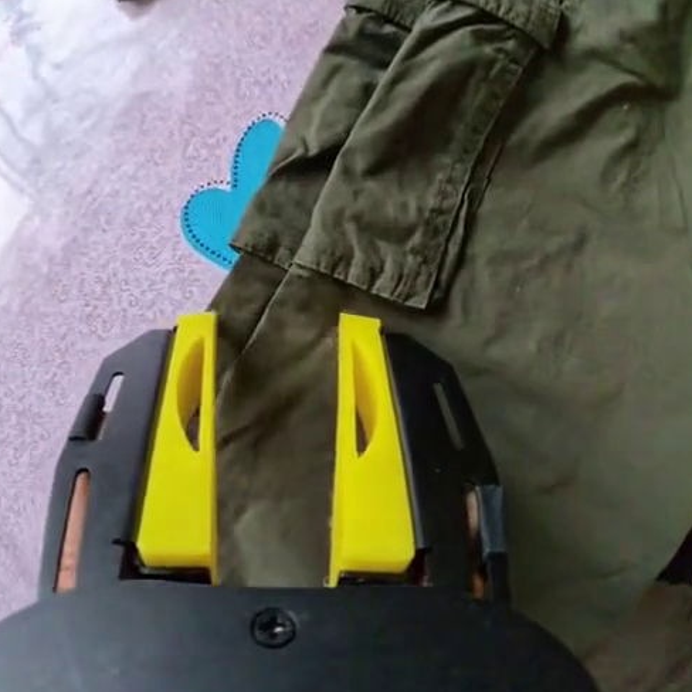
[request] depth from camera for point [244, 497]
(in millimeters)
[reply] 181
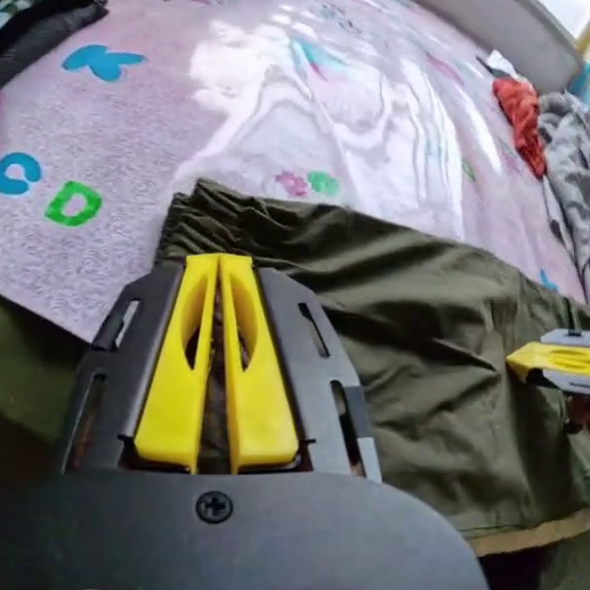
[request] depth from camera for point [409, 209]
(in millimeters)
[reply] 396
